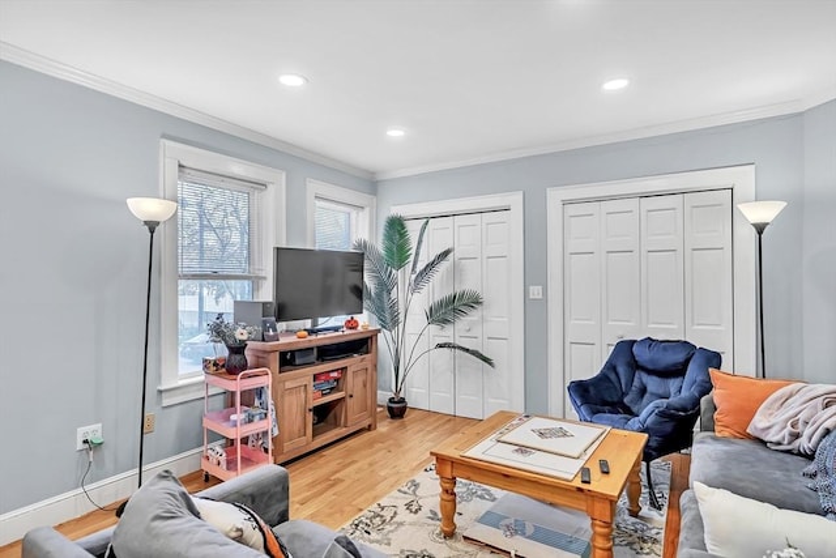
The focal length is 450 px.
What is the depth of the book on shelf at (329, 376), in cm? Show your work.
Edge pixels: (313, 378), (342, 373)
True size ≈ 23.6 cm
Size in pixels = √((342 − 313)² + (378 − 373)²) = 29 px
Distance from the camera = focal length × true size ÷ size in pixels = 450 × 23.6 ÷ 29 = 366.2 cm
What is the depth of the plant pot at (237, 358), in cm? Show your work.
Edge pixels: (236, 343), (236, 375)
True size ≈ 21.2 cm
Size in pixels = 375 − 343 = 32 px
Distance from the camera = focal length × true size ÷ size in pixels = 450 × 21.2 ÷ 32 = 298.1 cm
